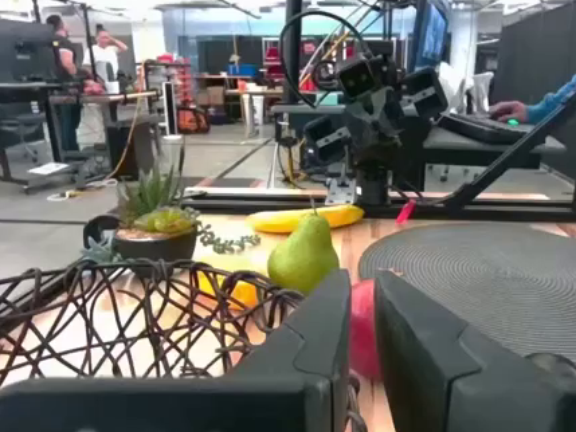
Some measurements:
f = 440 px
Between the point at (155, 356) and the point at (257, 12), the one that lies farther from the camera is the point at (257, 12).
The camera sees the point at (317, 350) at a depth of 0.065 m.
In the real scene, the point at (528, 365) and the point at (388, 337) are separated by 0.031 m, point to point.
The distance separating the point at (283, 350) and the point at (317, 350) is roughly 0.005 m.
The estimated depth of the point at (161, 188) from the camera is 0.594 m.
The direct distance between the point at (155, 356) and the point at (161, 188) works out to 0.256 m.
